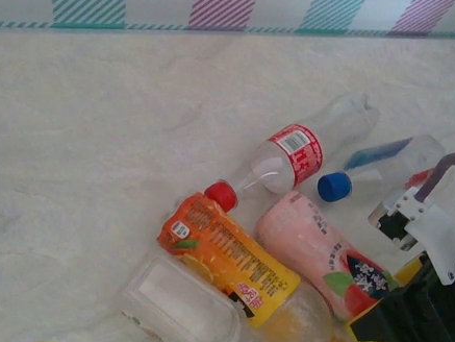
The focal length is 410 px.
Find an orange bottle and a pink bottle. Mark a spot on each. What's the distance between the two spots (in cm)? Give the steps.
Orange bottle: at (231, 261), depth: about 34.6 cm
Pink bottle: at (320, 250), depth: about 36.9 cm
Difference in the image plane: about 8.2 cm
Depth difference = 36.9 - 34.6 = 2.3 cm
Straight-line distance = sqrt(difference in the image plane^2 + depth difference^2) = sqrt(8.2^2 + 2.3^2) = 8.5 cm
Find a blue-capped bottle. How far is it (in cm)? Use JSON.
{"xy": [377, 167], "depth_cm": 45.4}
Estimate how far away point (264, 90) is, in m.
0.526
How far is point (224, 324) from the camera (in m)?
0.323
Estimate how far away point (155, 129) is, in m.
0.458
